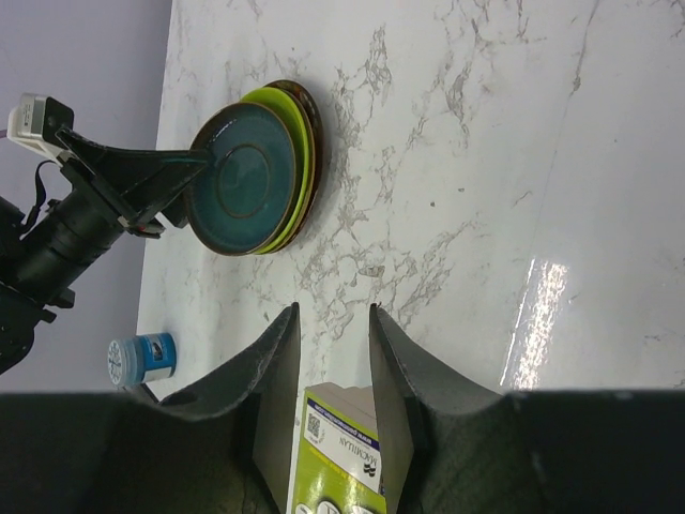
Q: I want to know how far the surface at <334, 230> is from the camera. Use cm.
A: 35.1
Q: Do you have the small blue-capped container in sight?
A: yes
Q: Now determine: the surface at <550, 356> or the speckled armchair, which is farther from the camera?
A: not visible
